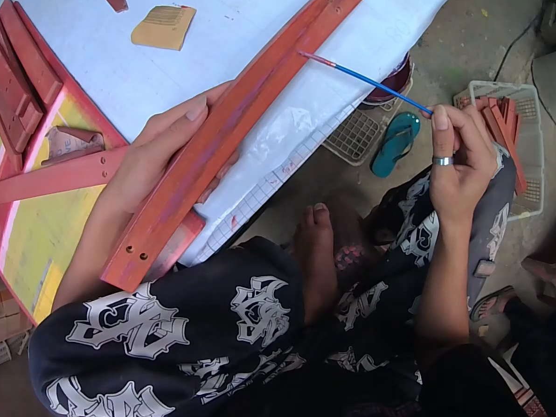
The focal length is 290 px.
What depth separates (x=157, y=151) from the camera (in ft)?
0.663

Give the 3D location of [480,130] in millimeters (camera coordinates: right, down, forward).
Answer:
(185, -67, 207)

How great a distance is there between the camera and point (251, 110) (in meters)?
0.227

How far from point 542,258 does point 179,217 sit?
1.472 meters

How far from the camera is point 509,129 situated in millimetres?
768

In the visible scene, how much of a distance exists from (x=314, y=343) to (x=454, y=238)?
0.806 feet

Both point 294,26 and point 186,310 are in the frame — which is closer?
point 294,26

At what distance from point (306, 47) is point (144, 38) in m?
0.183

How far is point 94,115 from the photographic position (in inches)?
10.82

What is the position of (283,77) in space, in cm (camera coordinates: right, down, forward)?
(0.5, -11.2, 22.8)

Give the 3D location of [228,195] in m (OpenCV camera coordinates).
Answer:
(-0.050, -0.013, 0.285)

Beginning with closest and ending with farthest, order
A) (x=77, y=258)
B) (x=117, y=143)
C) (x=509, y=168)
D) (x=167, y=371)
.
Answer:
(x=167, y=371), (x=77, y=258), (x=117, y=143), (x=509, y=168)

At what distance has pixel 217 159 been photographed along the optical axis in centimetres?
23.1

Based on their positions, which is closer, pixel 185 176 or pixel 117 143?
pixel 185 176

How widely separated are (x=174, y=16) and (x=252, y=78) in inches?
5.71

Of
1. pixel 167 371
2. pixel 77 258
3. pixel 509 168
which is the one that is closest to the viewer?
pixel 167 371

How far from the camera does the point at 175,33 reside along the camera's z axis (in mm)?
253

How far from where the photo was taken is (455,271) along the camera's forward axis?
28.2 cm

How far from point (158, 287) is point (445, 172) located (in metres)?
0.295

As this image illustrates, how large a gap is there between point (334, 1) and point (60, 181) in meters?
0.360

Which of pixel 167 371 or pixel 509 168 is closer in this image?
pixel 167 371

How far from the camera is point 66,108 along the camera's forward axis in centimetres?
27.5

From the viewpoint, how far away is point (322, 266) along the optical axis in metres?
0.485
